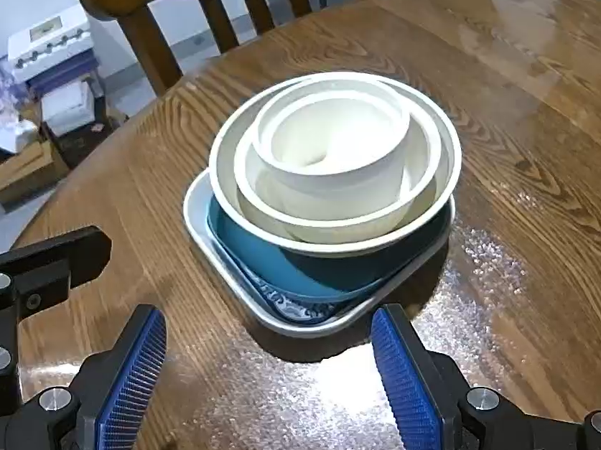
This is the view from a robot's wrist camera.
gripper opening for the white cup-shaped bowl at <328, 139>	77 millimetres.
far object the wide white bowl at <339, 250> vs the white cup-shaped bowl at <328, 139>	The white cup-shaped bowl.
